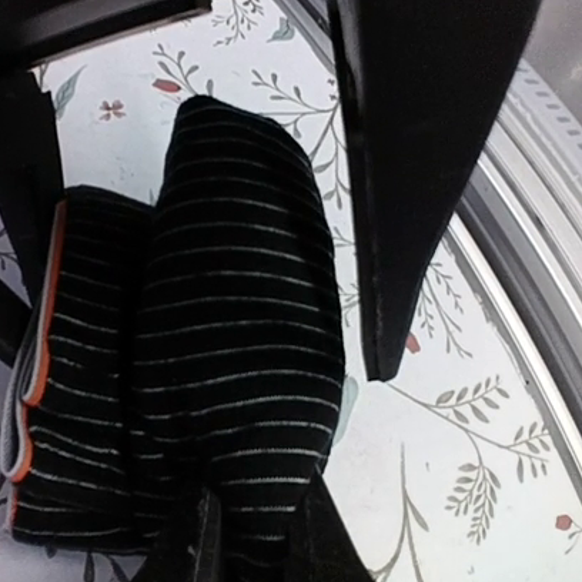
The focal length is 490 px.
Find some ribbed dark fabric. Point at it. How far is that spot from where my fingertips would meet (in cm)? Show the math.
Where the fingertips would meet: pixel (254, 484), depth: about 9.4 cm
Ribbed dark fabric: pixel (238, 363), depth: about 8.7 cm
Ahead = object depth - fingertip depth = 8.7 - 9.4 = -0.7 cm
Right of the fingertips: about -0.3 cm
Down from the fingertips: about -2.9 cm
Distance = sqrt(ahead^2 + right^2 + down^2) = sqrt((-0.7)^2 + (-0.3)^2 + (-2.9)^2) = 3.0 cm
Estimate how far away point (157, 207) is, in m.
0.11
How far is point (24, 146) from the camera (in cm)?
10.5
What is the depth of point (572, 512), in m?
0.12
